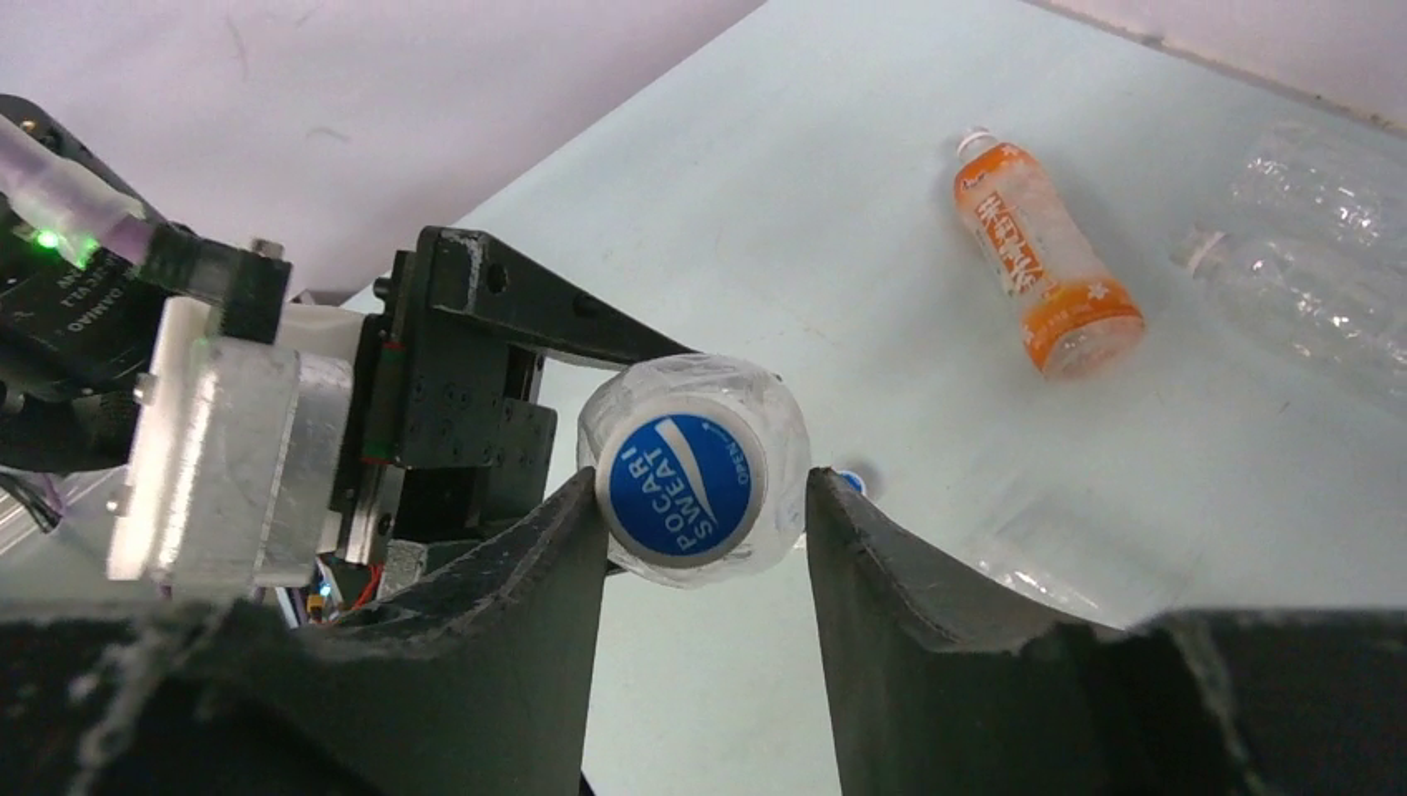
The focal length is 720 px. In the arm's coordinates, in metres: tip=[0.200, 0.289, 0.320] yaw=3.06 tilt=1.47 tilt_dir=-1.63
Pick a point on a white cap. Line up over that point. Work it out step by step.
White cap: at (681, 471)
Going straight down, the gripper lands at: (857, 721)
Error right in the image: about 0.004 m
Error up in the image: about -0.012 m, ignoring height (the point only appears above the landing spot because of the viewpoint)
Image right, in the arm's axes = (cos(yaw), sin(yaw)) = (cos(3.06), sin(3.06)) = (-0.997, 0.082)
Image up, in the arm's axes = (-sin(yaw), cos(yaw)) = (-0.082, -0.997)
Move = error right * image right + error up * image up = 0.004 * (-0.997, 0.082) + (-0.012) * (-0.082, -0.997) = (-0.003, 0.012) m
New position = tip + move = (0.200, 0.289) + (-0.003, 0.012) = (0.197, 0.301) m
Length of the move = sqrt((-0.003)^2 + 0.012^2) = 0.012 m
Already lined up (within 0.02 m)? 0.012 < 0.02, so yes
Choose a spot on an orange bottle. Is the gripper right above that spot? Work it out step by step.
Orange bottle: at (1082, 319)
Going straight down, the gripper lands at: (857, 721)
Error right in the image: about 0.164 m
Error up in the image: about 0.204 m
Image right, in the arm's axes = (cos(yaw), sin(yaw)) = (cos(3.06), sin(3.06)) = (-0.997, 0.082)
Image up, in the arm's axes = (-sin(yaw), cos(yaw)) = (-0.082, -0.997)
Move = error right * image right + error up * image up = 0.164 * (-0.997, 0.082) + 0.204 * (-0.082, -0.997) = (-0.180, -0.190) m
New position = tip + move = (0.200, 0.289) + (-0.180, -0.190) = (0.020, 0.099) m
Length of the move = sqrt((-0.180)^2 + (-0.190)^2) = 0.262 m
Lined up (within 0.02 m)? 0.262 >= 0.02, so no
